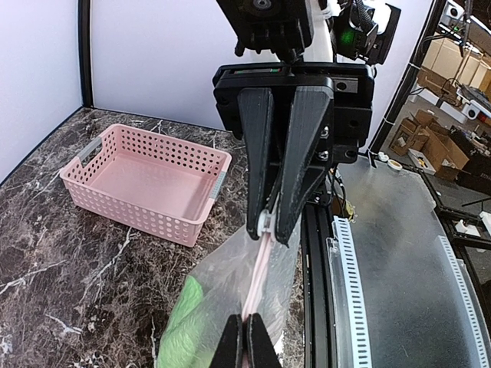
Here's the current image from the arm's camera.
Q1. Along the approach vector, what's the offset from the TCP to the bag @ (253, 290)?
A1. 14 mm along the approach axis.

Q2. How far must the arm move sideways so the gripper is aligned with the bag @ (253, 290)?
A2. 4 mm right, more or less.

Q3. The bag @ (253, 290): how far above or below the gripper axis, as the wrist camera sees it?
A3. Looks like 5 mm up.

